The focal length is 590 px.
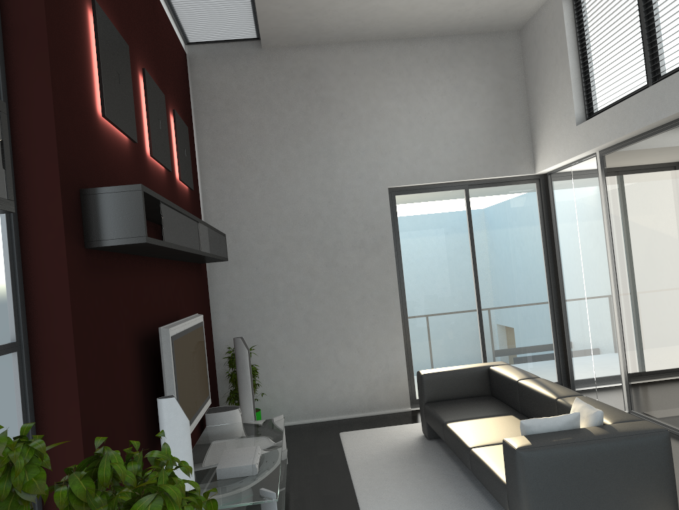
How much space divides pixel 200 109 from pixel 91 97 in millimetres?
3808

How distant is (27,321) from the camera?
8.81 ft

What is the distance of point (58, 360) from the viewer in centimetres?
269

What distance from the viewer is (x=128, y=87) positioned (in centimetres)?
391

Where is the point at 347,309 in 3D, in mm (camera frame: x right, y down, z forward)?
(99, 647, 7044)

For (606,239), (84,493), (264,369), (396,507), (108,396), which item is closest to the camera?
(84,493)

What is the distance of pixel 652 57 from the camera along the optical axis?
16.5 feet

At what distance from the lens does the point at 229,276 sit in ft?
22.8

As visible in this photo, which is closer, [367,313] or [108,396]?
[108,396]

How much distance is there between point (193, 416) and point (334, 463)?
1668 mm

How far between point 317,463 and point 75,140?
12.0ft

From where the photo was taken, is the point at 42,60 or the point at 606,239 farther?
the point at 606,239

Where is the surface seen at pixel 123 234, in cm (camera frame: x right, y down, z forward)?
(-109, -10, 297)

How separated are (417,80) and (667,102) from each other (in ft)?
10.4

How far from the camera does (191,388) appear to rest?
14.2ft

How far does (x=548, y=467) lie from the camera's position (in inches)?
128

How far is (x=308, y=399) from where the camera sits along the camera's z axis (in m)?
6.97

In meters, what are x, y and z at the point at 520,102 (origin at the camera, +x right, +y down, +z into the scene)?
(2.24, -1.89, 7.30)

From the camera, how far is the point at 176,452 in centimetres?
308

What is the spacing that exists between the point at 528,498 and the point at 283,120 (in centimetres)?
513

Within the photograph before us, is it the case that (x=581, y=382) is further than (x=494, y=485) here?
Yes

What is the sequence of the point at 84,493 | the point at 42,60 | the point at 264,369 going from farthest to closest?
the point at 264,369
the point at 42,60
the point at 84,493

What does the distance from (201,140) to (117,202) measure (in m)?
4.19
